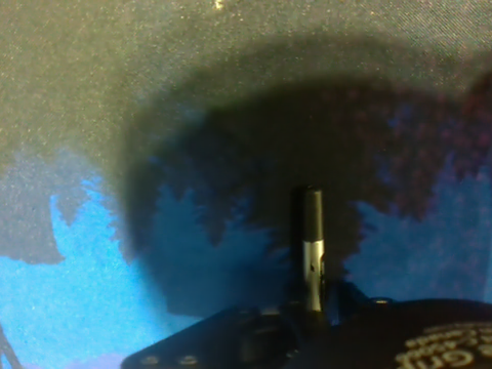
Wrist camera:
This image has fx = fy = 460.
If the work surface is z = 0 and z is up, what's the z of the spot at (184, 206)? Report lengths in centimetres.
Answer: 0.0 centimeters
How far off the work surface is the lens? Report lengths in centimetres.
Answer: 19.1 centimeters
